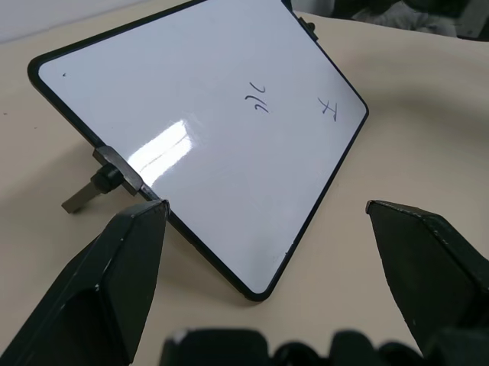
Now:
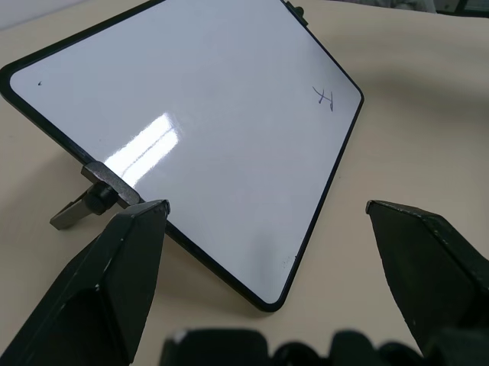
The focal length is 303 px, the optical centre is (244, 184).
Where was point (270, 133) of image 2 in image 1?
[271, 136]
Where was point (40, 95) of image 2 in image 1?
[64, 84]
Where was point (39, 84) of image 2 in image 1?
[64, 75]
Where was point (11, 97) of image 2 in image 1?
[38, 85]
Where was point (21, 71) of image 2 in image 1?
[50, 62]
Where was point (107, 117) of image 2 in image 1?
[120, 109]
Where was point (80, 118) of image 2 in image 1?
[96, 107]
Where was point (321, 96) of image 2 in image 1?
[325, 106]
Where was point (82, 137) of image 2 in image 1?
[97, 124]
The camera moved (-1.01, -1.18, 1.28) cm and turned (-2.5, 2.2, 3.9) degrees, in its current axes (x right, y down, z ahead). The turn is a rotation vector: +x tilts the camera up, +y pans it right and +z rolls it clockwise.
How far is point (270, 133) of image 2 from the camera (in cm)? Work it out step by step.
Same point in image 1: (271, 136)
Lens distortion: small
Without the rotation = (271, 136) rotated by (2.5, -2.2, -3.9) degrees = (256, 121)
Parallax in x = 256 − 270 = -14 px
Pixels from centre = 256 − 244 = 12 px
Depth = (focal length × move right − pixels from centre × move ahead) ÷ parallax = (303 × (-1.01) − 12 × 1.28) ÷ (-14) = (-306.03 − 15.36) ÷ (-14) = -321.39 ÷ (-14) = 23.0 cm
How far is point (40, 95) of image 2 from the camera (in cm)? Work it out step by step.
Same point in image 1: (64, 84)
Lens distortion: small
Without the rotation = (64, 84) rotated by (2.5, -2.2, -3.9) degrees = (38, 80)
Parallax in y = 80 − 95 = -15 px
Pixels from centre = 80 − 184 = -104 px
Depth = (focal length × move down − pixels from centre × move ahead) ÷ parallax = (303 × (-1.18) − (-104) × 1.28) ÷ (-15) = (-357.54 − (-133.12)) ÷ (-15) = -224.42 ÷ (-15) = 15.0 cm
